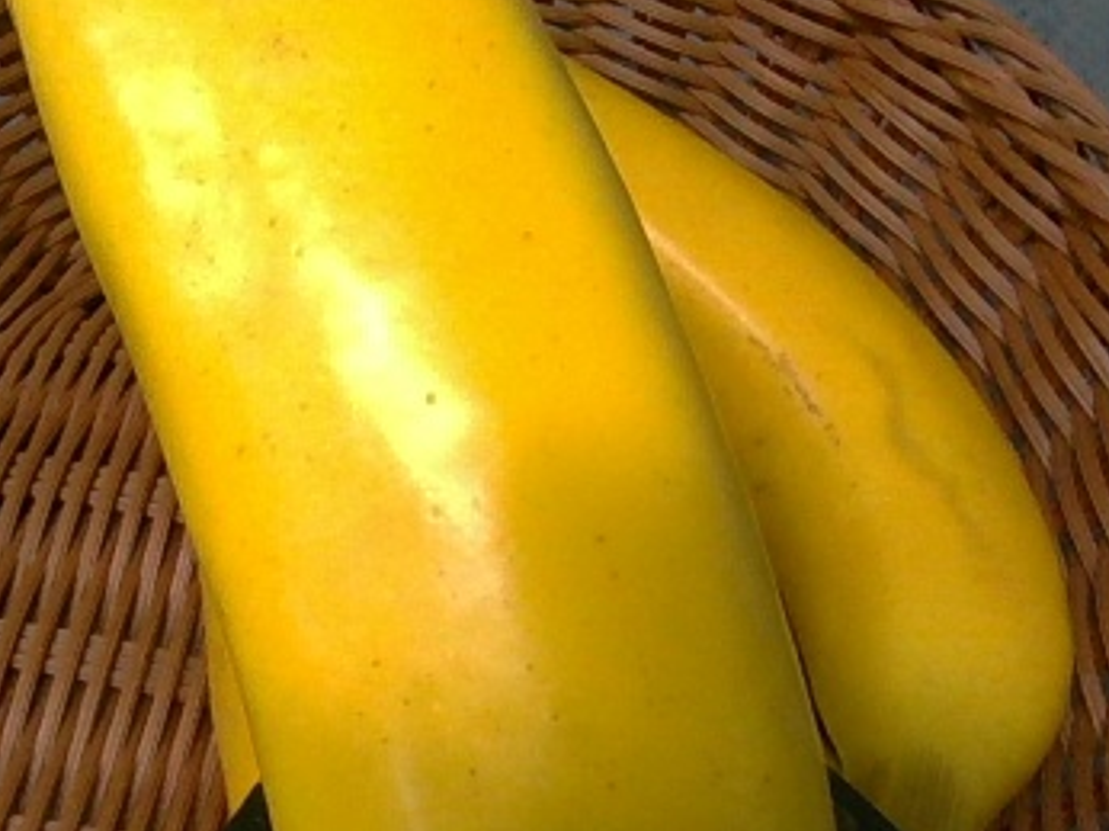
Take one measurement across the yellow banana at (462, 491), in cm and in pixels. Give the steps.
Actual size ≈ 3.4 cm
Opposite edges: (195, 556), (716, 430)
Apparent size = √((716 - 195)² + (556 - 430)²) = 536 px
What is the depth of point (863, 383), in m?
0.190
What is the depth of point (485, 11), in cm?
8.2
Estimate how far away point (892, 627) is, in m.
0.172
